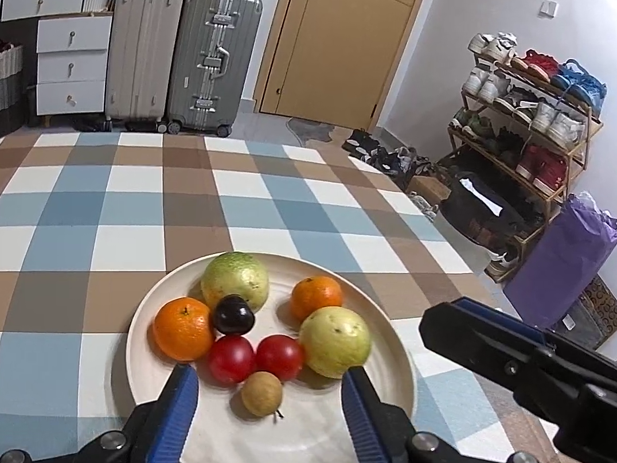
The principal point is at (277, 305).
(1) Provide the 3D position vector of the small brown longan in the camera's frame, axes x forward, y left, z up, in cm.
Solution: (20.1, 0.4, -6.6)
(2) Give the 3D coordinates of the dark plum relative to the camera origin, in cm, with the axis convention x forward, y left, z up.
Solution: (21.5, 2.2, -2.1)
